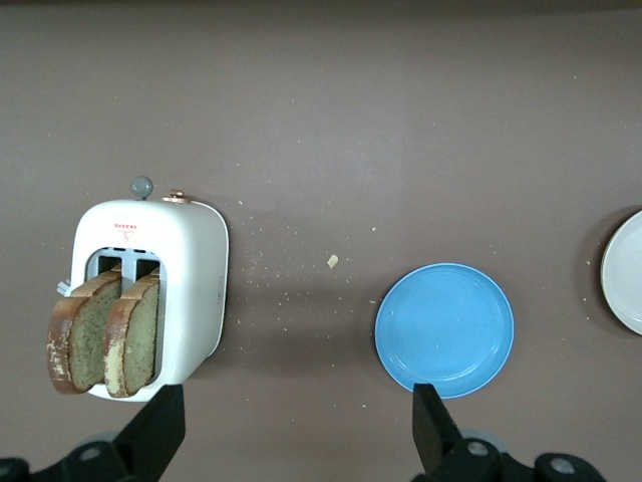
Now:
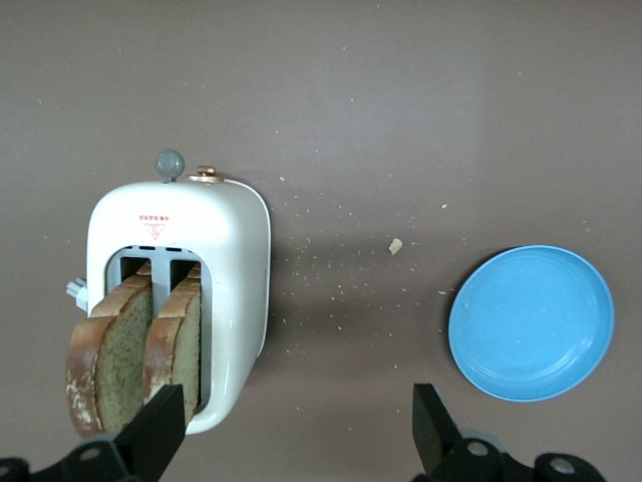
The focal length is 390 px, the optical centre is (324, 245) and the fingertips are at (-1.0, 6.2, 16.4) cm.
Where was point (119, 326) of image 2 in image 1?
[92, 305]
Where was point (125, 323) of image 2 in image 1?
[97, 304]
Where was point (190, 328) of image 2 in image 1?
[146, 311]
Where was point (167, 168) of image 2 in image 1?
[139, 189]
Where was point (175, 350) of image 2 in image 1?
[130, 321]
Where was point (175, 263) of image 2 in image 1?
[140, 262]
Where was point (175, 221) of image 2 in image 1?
[141, 229]
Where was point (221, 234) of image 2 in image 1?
[176, 240]
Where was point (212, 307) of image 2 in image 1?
[166, 297]
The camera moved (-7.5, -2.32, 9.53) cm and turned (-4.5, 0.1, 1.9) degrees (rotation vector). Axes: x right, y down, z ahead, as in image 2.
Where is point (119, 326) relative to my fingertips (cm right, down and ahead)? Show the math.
Same point in image 1: (92, 305)
Lens distortion: small
With the camera's turn undone = (92, 305) rotated by (4.5, -0.1, -1.9) degrees = (95, 282)
Parallax in y = 282 - 326 = -44 px
Pixels from centre = 282 - 245 = 37 px
Depth = (focal length × move down - pixels from centre × move ahead) / parallax = (390 × (-2.32) - 37 × 9.53) / (-44) = (-904.8 - 352.61) / (-44) = -1257.41 / (-44) = 28.6 cm
Right of the camera = (x - centre x) × depth / focal length = (119 - 324) × 28.6 / 390 = -15.0 cm
Down from the camera = (y - centre y) × depth / focal length = (326 - 245) × 28.6 / 390 = 5.9 cm
From the fingertips = (right, down, depth) - fingertips = (-15.0, 5.9, 28.6) - (-1.0, 6.2, 16.4) = (-14.0, -0.3, 12.2) cm
If I closed now, would that point be between the fingertips? no
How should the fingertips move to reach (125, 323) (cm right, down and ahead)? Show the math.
Same point in image 1: (97, 304)
Lens distortion: small
With the camera's turn undone = (97, 304) rotated by (4.5, -0.1, -1.9) degrees = (100, 280)
Parallax in y = 280 - 323 = -43 px
Pixels from centre = 280 - 245 = 35 px
Depth = (focal length × move down - pixels from centre × move ahead) / parallax = (390 × (-2.32) - 35 × 9.53) / (-43) = (-904.8 - 333.55) / (-43) = -1238.35 / (-43) = 28.8 cm
Right of the camera = (x - centre x) × depth / focal length = (125 - 324) × 28.8 / 390 = -14.7 cm
Down from the camera = (y - centre y) × depth / focal length = (323 - 245) × 28.8 / 390 = 5.8 cm
From the fingertips = (right, down, depth) - fingertips = (-14.7, 5.8, 28.8) - (-1.0, 6.2, 16.4) = (-13.7, -0.4, 12.4) cm
If I closed now, would that point be between the fingertips? no
